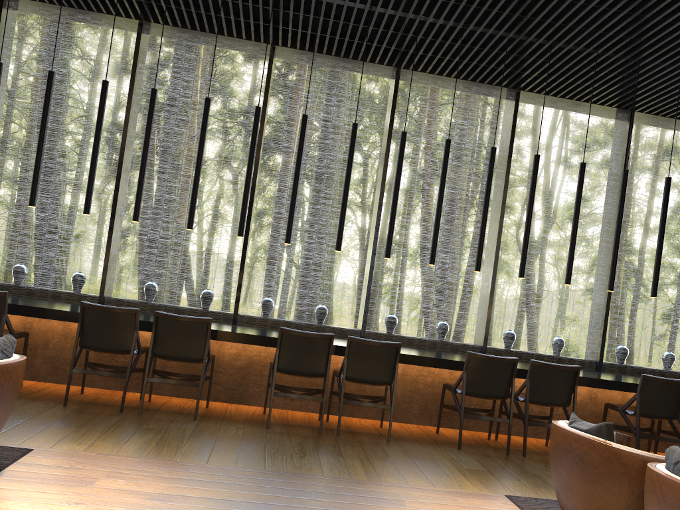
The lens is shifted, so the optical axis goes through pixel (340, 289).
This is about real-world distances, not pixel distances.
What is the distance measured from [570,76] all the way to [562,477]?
512 centimetres

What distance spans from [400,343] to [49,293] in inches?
162

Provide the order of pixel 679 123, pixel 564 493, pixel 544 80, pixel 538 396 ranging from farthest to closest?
pixel 679 123 > pixel 544 80 > pixel 538 396 > pixel 564 493

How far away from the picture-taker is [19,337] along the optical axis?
193 inches

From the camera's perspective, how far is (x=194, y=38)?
6919 millimetres

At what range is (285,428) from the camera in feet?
15.9

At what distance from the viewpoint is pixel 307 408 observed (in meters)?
5.65

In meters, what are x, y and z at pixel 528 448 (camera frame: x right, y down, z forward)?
(1.73, 1.45, 5.37)

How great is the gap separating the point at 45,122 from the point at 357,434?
3997 mm

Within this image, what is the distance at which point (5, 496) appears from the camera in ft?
8.91

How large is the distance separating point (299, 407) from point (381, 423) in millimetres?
808

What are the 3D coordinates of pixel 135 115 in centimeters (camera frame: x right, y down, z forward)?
(-233, -199, 669)

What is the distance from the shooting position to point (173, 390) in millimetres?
5503

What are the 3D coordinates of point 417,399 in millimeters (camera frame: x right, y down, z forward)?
(759, 1076, 5770)

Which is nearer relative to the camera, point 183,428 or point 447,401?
point 183,428

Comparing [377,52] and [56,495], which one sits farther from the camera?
[377,52]

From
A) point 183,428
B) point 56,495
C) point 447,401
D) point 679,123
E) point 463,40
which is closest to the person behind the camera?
point 56,495

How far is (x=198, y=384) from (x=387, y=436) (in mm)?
1659

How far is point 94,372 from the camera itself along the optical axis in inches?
184

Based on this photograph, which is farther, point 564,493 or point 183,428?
point 183,428

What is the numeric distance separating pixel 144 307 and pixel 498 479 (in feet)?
14.3

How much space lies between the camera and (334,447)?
443cm

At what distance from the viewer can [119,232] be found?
6.86 meters
